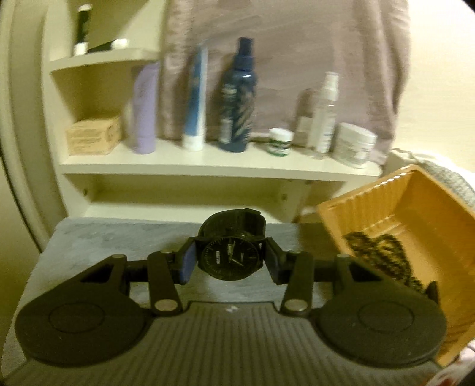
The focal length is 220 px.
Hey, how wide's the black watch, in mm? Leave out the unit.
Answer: 40
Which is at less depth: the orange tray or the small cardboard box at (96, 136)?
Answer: small cardboard box
